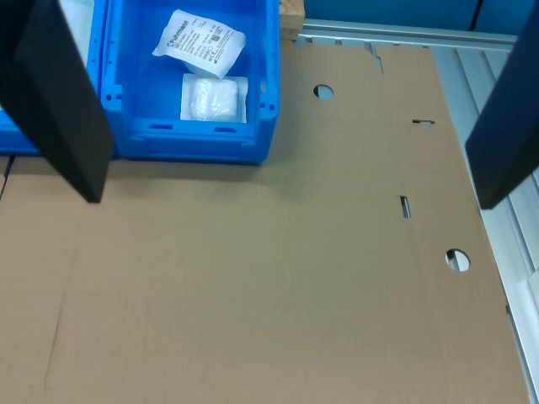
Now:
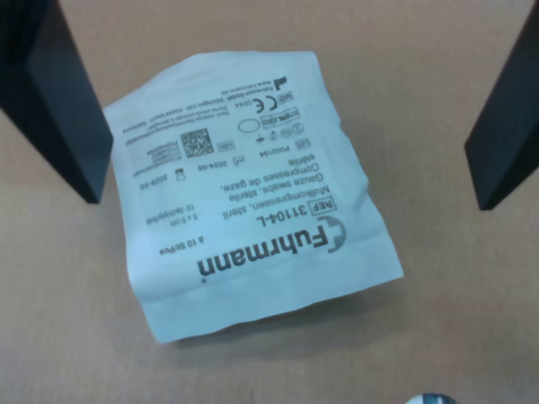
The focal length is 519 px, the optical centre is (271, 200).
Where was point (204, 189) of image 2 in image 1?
out of view
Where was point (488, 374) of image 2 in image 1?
out of view
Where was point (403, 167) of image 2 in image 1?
out of view
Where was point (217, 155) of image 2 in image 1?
out of view
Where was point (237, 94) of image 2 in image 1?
out of view
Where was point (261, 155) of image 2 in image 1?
out of view
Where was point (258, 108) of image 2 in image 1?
out of view
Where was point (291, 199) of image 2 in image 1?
out of view
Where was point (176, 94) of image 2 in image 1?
out of view
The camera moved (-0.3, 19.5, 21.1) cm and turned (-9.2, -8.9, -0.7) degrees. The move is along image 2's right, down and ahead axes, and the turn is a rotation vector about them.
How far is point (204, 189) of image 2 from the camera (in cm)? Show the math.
Match in image 1: out of view, so can't triangulate
Estimated depth: about 14.6 cm
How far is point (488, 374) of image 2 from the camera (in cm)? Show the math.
Match in image 1: out of view, so can't triangulate
Estimated depth: about 15.2 cm
